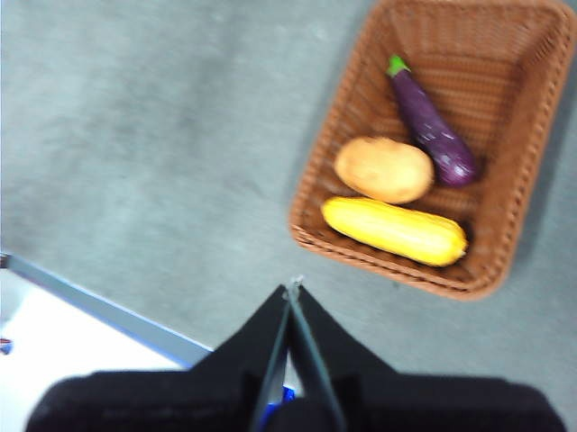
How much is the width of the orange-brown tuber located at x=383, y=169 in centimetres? 6 centimeters
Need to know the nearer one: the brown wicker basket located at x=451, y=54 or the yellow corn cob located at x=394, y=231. the yellow corn cob
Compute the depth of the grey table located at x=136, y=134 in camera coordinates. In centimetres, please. 57 centimeters
